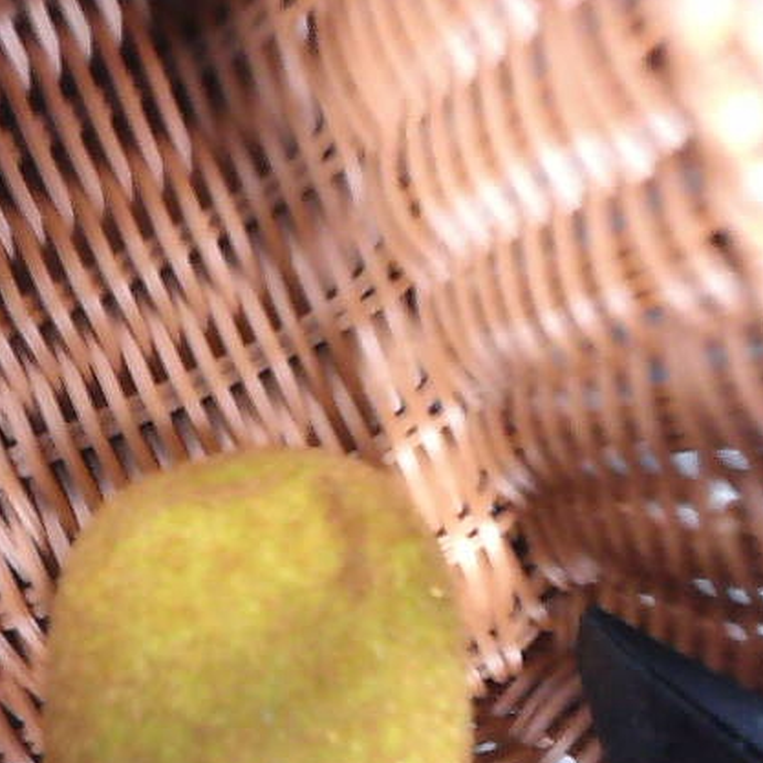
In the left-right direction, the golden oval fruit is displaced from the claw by 3mm to the left.
